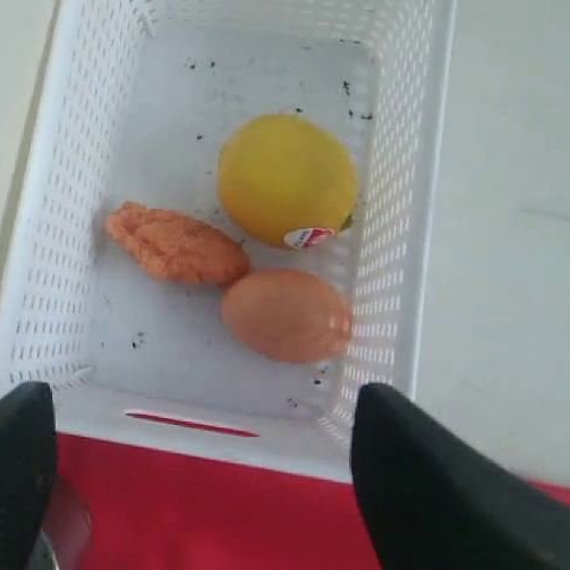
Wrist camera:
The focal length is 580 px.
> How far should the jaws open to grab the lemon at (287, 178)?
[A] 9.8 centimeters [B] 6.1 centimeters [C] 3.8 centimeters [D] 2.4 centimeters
[B]
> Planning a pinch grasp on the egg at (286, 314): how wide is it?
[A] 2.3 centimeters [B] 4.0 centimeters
[B]
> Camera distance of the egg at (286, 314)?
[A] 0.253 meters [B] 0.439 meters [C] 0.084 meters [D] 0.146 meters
[A]
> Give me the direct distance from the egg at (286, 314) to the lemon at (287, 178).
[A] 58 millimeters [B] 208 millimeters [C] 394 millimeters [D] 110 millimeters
[A]
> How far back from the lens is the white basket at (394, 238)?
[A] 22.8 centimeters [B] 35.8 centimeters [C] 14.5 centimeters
[A]
